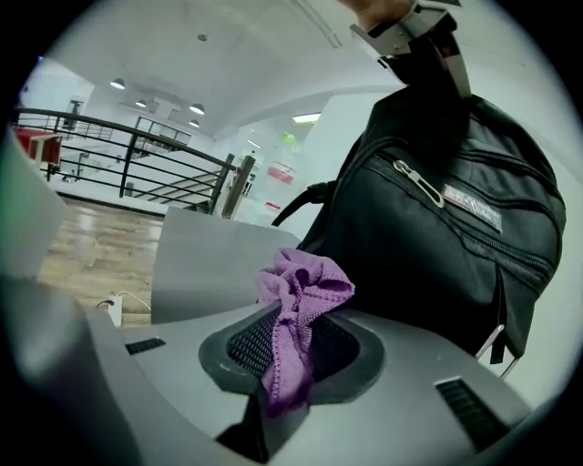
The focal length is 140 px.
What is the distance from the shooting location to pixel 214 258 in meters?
0.364

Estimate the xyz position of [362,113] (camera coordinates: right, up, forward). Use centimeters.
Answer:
(51.8, 91.6, 77.0)

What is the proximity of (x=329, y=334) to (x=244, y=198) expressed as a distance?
100.0cm

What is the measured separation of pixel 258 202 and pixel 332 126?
887 mm

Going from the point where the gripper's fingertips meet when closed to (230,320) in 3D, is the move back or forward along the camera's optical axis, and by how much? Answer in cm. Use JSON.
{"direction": "back", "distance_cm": 4.0}

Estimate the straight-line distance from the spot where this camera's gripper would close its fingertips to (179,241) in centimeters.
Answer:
39.9

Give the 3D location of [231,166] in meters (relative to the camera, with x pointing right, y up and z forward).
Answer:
(-0.976, 1.071, 1.921)

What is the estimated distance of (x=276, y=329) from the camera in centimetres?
8.9

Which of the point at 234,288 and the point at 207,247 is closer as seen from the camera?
the point at 234,288

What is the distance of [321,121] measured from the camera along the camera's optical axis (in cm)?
103.5

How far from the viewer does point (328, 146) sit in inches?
37.01

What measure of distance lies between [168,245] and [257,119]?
3267 mm

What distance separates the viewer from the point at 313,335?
3.45 inches

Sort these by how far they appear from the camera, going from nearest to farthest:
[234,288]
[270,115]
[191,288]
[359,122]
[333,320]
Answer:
[333,320]
[191,288]
[234,288]
[359,122]
[270,115]

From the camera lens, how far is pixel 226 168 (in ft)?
6.244

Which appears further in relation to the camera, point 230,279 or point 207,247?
point 207,247

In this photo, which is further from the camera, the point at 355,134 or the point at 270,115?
the point at 270,115

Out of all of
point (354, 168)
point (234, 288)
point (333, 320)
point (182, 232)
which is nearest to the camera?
point (333, 320)

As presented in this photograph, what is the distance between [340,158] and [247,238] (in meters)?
0.805

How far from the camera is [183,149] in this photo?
1.363 m

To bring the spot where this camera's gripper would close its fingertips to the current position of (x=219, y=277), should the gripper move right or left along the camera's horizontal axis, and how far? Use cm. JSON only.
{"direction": "left", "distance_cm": 17.9}

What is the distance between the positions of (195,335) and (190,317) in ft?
0.681

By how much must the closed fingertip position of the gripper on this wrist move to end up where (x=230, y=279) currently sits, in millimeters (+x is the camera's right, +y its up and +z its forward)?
(-155, -64, 214)

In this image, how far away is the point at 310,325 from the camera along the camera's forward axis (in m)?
0.086

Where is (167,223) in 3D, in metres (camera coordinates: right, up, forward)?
(-0.429, 0.035, 0.365)

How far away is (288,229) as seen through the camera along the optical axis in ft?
3.464

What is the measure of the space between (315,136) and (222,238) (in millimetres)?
1136
